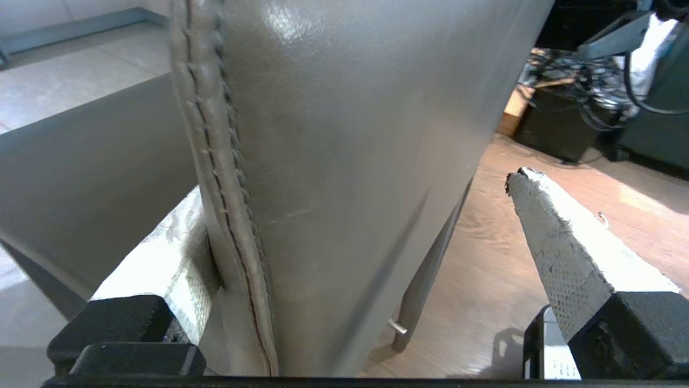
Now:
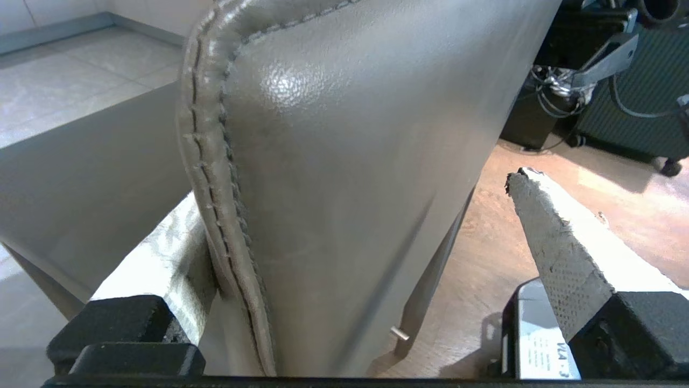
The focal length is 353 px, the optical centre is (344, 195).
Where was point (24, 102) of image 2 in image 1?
[58, 95]
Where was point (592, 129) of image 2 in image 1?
[636, 144]
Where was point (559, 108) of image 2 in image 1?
[602, 120]
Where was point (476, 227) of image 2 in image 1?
[511, 244]
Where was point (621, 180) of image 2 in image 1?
[666, 200]
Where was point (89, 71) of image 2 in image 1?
[120, 66]
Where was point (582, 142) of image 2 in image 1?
[624, 157]
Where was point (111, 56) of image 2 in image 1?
[142, 51]
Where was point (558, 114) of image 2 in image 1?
[601, 127]
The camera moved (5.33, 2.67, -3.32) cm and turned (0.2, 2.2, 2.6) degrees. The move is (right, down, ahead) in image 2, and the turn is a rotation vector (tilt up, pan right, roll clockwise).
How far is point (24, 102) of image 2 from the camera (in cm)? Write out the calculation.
Match in image 1: (58, 95)
Lens distortion: small
With the camera's turn undone = (58, 95) rotated by (-0.2, -2.2, -2.6) degrees = (31, 107)
Shift in x = 31 - 24 = 7 px, too small to triangulate
Estimated depth ≈ 146.6 cm
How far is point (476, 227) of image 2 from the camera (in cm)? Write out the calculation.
Match in image 1: (511, 244)
Lens distortion: small
With the camera's turn undone = (511, 244) rotated by (-0.2, -2.2, -2.6) degrees = (497, 237)
Shift in x = 497 - 476 = 21 px
Pixels from centre = 497 - 344 = 153 px
Depth = (focal length × move right - pixels from centre × move ahead) / shift = (353 × 5.33 - 153 × (-3.32)) / 21 = (1881.49 - (-507.96)) / 21 = 2389.45 / 21 = 113.8 cm
